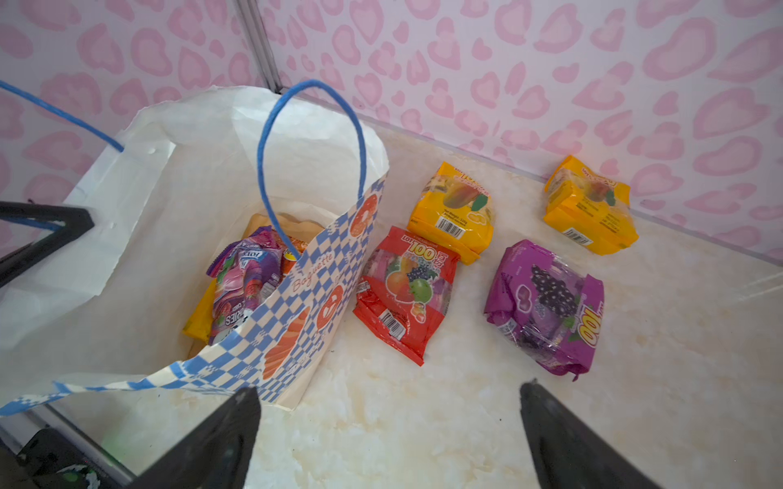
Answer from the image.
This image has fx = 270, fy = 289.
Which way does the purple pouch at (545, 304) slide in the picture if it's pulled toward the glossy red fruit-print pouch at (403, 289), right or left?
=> left
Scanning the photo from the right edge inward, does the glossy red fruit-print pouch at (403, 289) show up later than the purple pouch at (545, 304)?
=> yes
